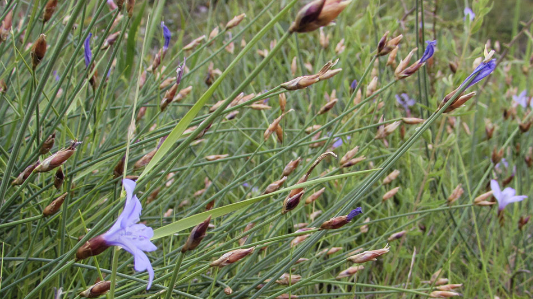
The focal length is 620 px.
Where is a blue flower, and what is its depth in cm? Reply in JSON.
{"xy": [125, 235], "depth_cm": 15.4}
